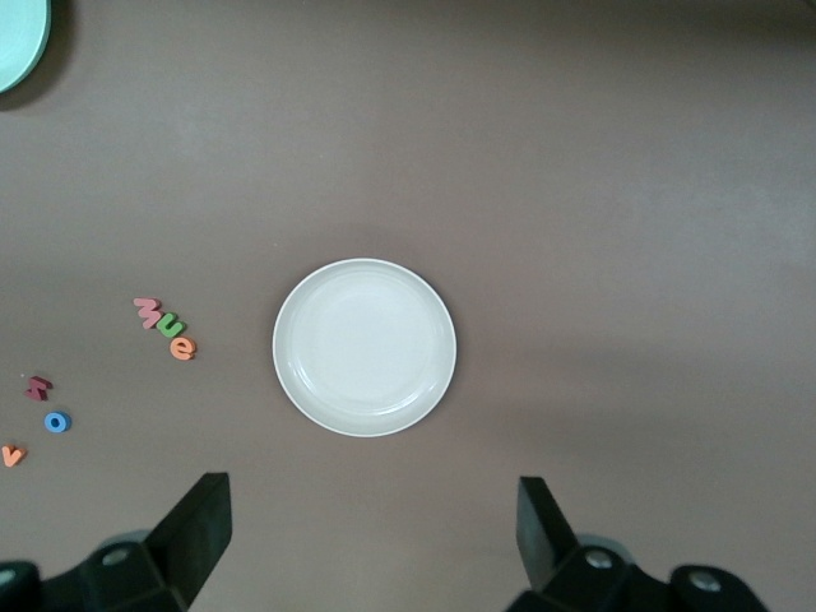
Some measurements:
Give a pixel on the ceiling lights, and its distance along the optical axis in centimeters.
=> No ceiling lights in view, so I can't say.
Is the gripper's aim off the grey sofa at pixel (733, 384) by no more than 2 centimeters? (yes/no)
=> I can't spot any grey sofa.
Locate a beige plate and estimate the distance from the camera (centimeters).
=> (366, 347), 55 centimeters
